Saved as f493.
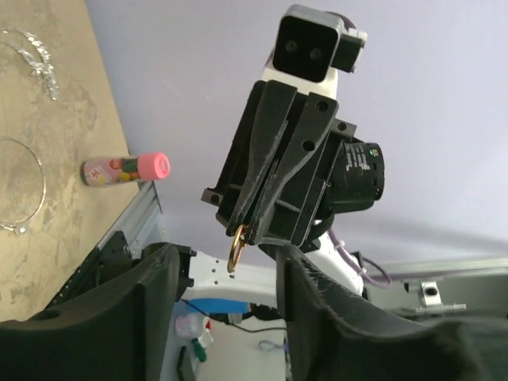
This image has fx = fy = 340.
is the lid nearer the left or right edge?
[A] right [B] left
[B]
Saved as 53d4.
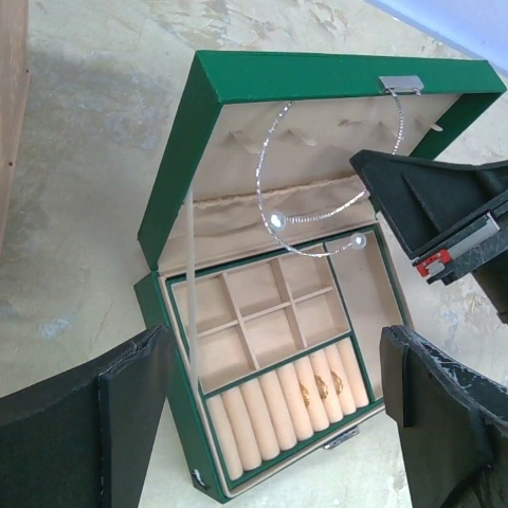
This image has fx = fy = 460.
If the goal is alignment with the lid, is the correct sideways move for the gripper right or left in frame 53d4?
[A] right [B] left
[A]
